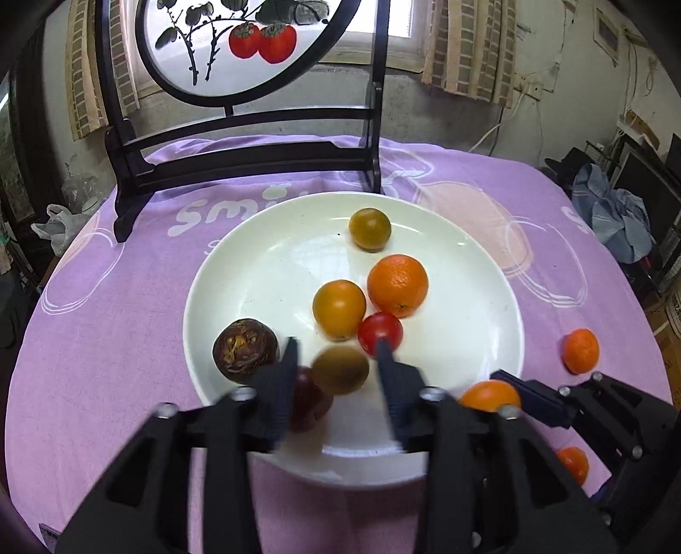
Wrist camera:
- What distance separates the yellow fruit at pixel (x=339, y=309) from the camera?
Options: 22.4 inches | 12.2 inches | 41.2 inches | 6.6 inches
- 6.6 inches
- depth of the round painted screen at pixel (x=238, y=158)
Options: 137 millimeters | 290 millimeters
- 290 millimeters
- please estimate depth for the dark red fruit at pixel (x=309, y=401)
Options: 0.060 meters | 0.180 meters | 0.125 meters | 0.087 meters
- 0.125 meters
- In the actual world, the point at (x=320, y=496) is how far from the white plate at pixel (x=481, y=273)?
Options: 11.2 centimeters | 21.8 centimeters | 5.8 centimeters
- 21.8 centimeters
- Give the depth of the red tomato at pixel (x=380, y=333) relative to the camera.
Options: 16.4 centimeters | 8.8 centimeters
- 16.4 centimeters
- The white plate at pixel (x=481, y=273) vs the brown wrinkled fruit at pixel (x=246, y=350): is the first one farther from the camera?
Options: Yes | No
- Yes
